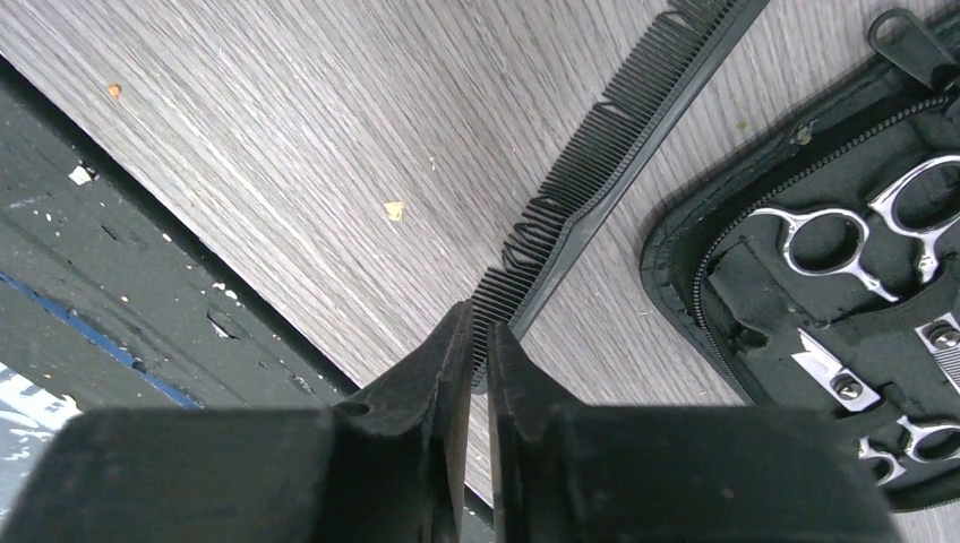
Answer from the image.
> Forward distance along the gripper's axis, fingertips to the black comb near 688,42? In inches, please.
1.9 in
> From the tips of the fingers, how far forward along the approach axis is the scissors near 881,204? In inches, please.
1.0 in
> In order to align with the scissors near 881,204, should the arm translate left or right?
Right
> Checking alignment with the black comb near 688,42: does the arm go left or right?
Right
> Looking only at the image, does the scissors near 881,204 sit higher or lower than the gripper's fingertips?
Higher
